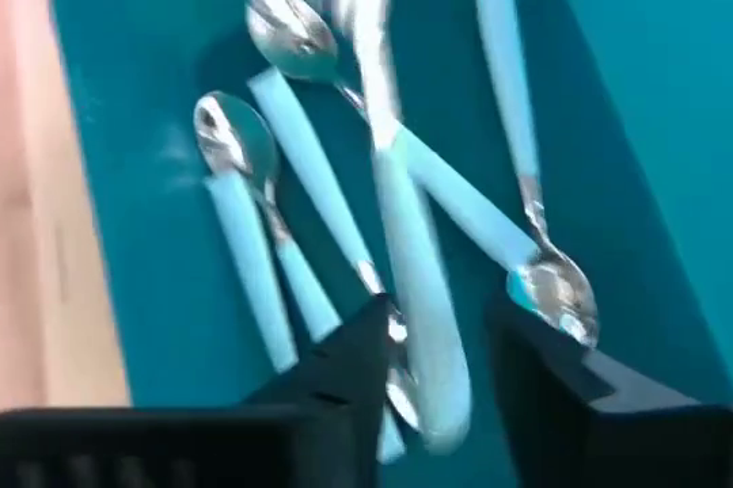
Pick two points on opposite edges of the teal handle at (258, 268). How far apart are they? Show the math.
Physical size ≈ 1.4 cm
Edges: (238, 276), (272, 264)
Size in pixels = √((272 - 238)² + (276 - 264)²) = 36 px
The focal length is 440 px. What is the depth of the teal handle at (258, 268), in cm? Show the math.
Distance from the camera = focal length × physical size / size in pixels = 440 × 1.4 / 36 = 17.1 cm
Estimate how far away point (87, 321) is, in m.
0.185
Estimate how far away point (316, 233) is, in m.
0.178
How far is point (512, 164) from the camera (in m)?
0.174
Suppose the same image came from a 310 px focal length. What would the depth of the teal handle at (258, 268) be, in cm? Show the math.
Distance from the camera = focal length × physical size / size in pixels = 310 × 1.4 / 36 = 12.1 cm
